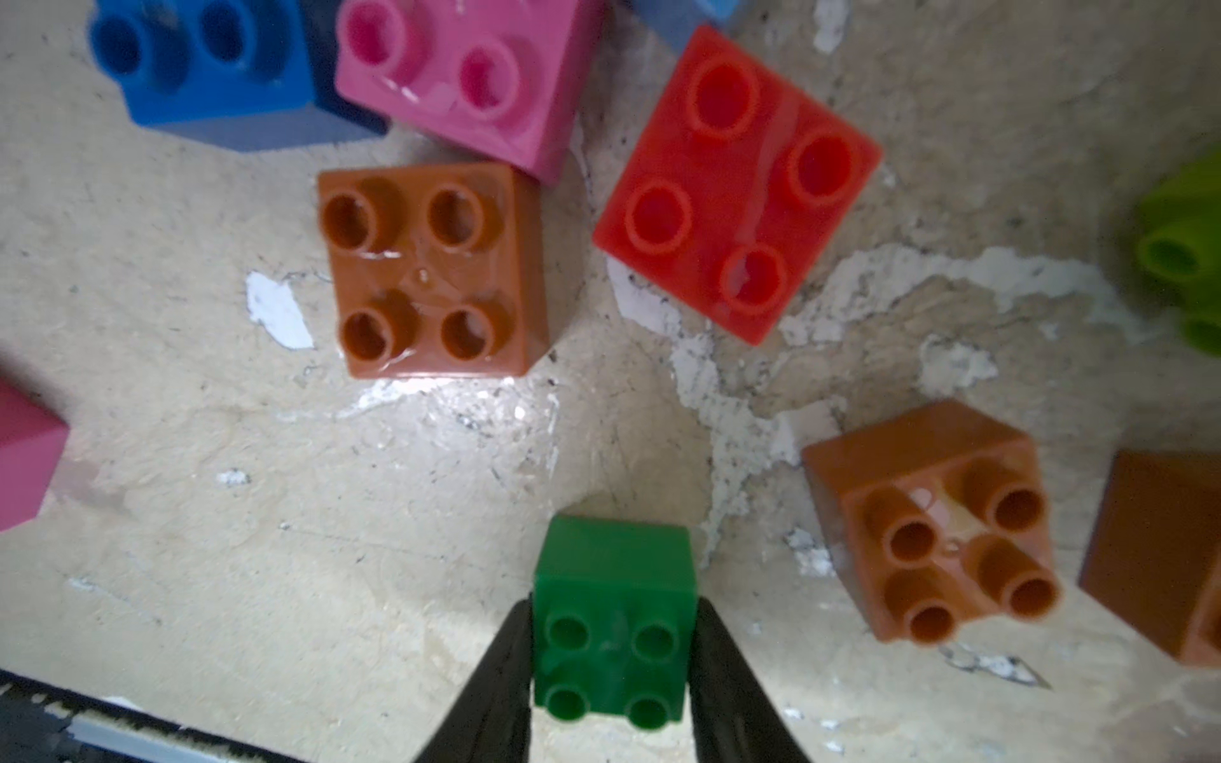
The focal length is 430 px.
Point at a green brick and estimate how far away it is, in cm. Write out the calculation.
Pixel: (617, 597)
Endpoints: (534, 615), (693, 631)
Size in pixels = √((693 - 534)² + (631 - 615)²) = 160 px
Actual size ≈ 3.1 cm
Distance from the camera = focal length · actual size / size in pixels = 430 · 3.1 / 160 = 8.3 cm
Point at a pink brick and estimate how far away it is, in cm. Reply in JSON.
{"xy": [477, 70], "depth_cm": 6.0}
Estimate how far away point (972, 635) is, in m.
0.102
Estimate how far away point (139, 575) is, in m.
0.115
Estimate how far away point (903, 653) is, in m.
0.105
